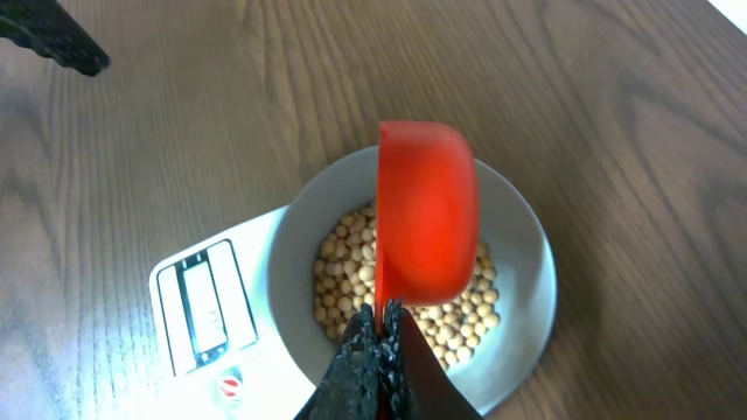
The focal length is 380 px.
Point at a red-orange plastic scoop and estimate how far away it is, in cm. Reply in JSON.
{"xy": [426, 188], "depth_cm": 10.8}
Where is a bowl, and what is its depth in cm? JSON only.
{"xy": [341, 190], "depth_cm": 19.4}
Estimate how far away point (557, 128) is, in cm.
26.9
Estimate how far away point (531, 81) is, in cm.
28.6
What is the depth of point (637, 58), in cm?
28.4
